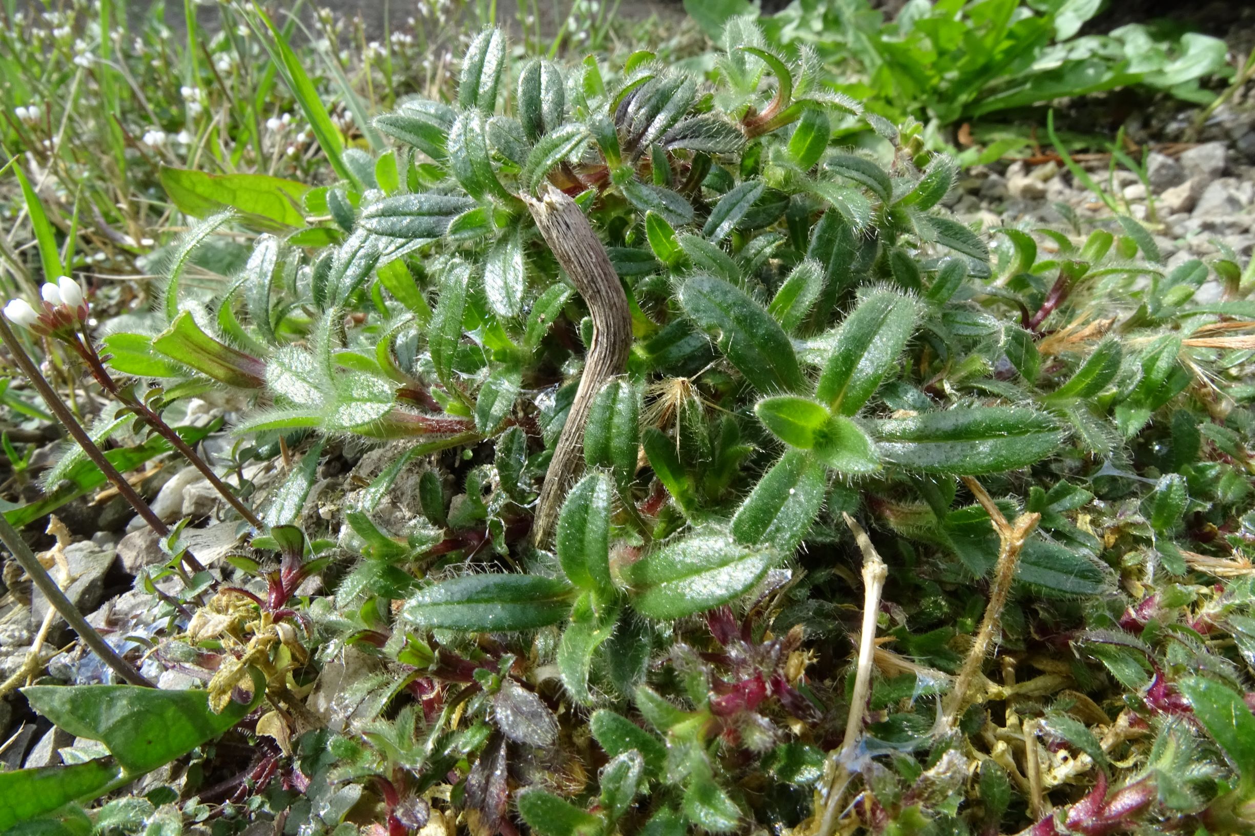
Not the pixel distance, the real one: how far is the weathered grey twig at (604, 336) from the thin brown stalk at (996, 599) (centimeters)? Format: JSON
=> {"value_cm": 4.7}
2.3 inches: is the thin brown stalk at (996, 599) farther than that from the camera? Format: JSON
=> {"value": true}
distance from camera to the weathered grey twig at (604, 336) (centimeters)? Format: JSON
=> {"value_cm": 10.6}
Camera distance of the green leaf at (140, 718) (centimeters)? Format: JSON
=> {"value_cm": 10.6}
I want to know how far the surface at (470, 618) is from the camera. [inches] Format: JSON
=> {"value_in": 3.8}
